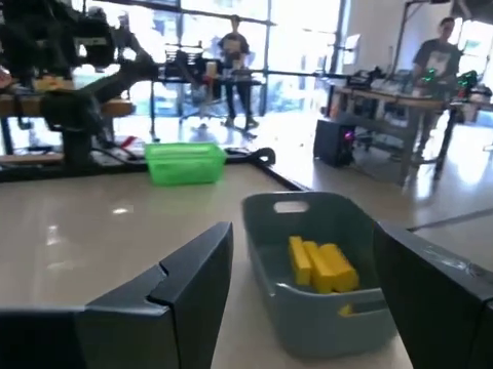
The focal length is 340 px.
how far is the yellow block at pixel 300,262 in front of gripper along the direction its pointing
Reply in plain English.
To be level with the yellow block at pixel 300,262, the gripper must still advance 24.7 cm.
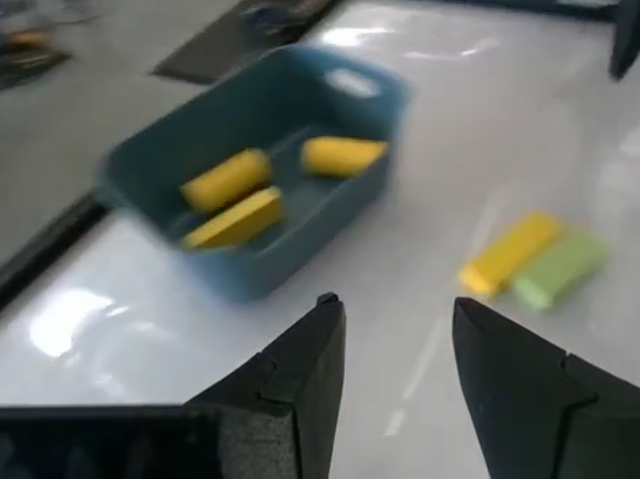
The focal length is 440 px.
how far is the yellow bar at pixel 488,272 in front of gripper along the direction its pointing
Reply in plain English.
To be level with the yellow bar at pixel 488,272, the gripper must still advance 17.4 cm.
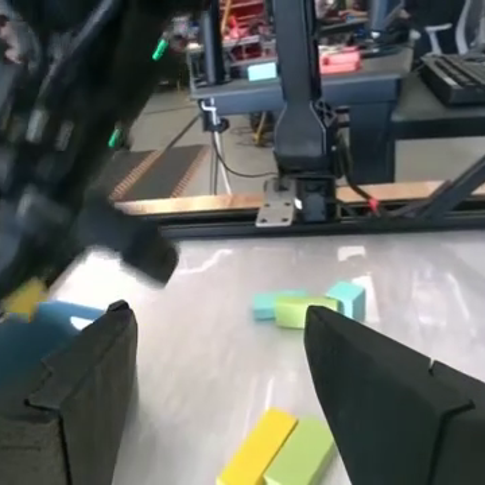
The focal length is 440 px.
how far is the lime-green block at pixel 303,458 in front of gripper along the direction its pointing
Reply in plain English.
To be level with the lime-green block at pixel 303,458, the gripper must still advance 14.2 cm.
